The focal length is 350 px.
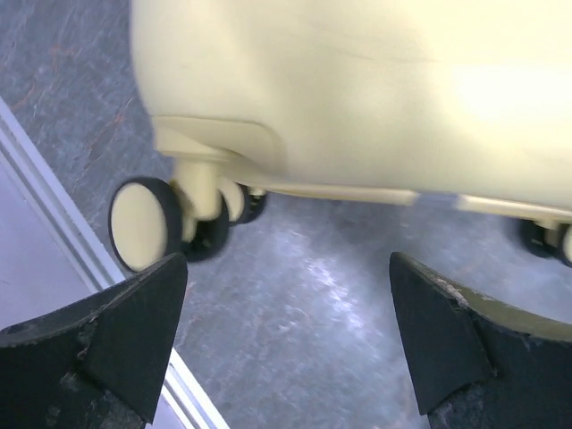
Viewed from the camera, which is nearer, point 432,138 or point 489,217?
point 432,138

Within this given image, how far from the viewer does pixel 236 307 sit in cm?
40.2

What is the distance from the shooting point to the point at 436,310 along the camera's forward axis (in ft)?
0.326

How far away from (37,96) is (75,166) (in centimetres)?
8.9

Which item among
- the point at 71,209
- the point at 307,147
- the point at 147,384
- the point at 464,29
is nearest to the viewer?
the point at 147,384

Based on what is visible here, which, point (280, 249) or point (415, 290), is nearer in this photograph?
point (415, 290)

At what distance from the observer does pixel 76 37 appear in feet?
1.247

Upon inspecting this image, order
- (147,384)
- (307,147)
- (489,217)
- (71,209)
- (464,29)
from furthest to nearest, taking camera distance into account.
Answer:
1. (71,209)
2. (489,217)
3. (307,147)
4. (464,29)
5. (147,384)

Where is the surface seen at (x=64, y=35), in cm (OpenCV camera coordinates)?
(-25.1, -19.7, 38.1)

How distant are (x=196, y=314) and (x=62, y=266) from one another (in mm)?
167

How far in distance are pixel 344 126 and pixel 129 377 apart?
0.124 metres

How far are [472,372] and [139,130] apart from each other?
15.53 inches

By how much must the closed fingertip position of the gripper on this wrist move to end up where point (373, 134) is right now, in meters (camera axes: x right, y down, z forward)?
(0.038, -0.054, 0.005)

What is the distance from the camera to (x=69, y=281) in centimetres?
40.3

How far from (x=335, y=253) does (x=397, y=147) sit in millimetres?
244

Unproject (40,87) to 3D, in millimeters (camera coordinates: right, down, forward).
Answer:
(-283, -143, 389)

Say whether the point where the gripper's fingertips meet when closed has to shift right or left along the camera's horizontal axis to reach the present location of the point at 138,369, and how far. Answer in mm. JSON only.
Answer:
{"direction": "left", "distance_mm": 42}

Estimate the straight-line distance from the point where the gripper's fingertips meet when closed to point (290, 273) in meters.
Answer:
0.249

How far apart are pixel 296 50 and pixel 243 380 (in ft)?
1.244

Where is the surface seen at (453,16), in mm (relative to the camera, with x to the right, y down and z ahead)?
(62, -75, 131)

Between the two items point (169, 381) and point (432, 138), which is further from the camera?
point (169, 381)

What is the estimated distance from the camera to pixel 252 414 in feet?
1.361

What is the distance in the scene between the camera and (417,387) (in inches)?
4.51

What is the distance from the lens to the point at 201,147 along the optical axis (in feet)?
0.607

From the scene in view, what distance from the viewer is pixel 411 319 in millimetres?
120

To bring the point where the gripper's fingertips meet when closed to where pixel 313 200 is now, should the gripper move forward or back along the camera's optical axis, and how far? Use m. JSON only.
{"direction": "forward", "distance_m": 0.233}

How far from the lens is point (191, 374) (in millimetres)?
414
